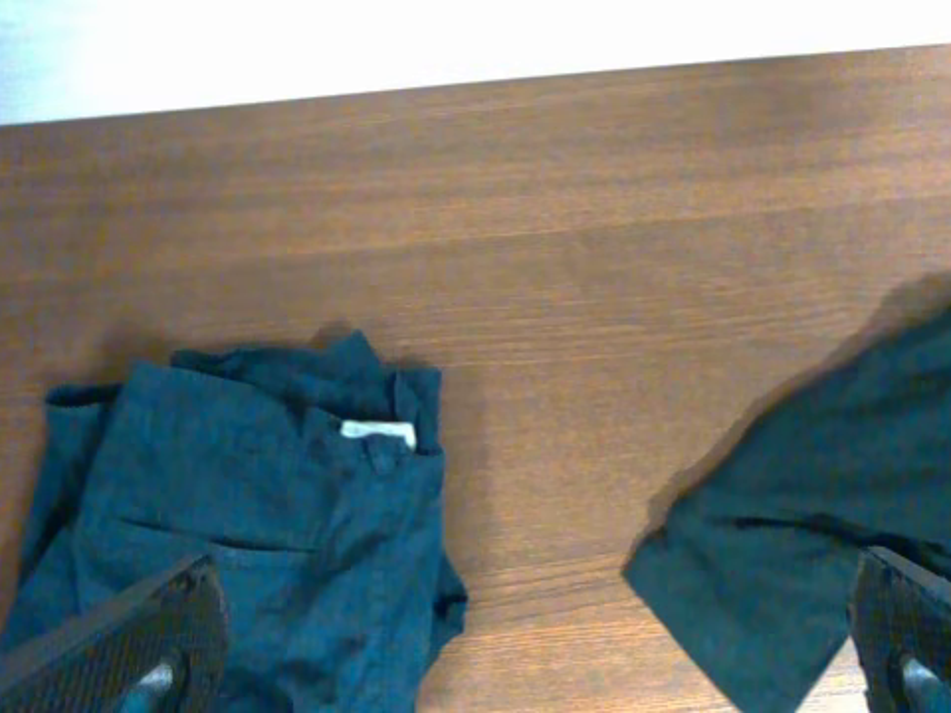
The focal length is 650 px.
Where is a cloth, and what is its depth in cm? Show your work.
Position in the image: (205, 462)
Opposite edges: (28, 521), (440, 521)
Apparent size = 440 - 28 = 412 px
Actual size ~ 26.5 cm
Depth = focal length * actual size / apparent size = 650 * 26.5 / 412 = 41.8 cm
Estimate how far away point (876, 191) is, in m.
0.504
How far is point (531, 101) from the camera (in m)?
0.533
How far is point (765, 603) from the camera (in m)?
0.407
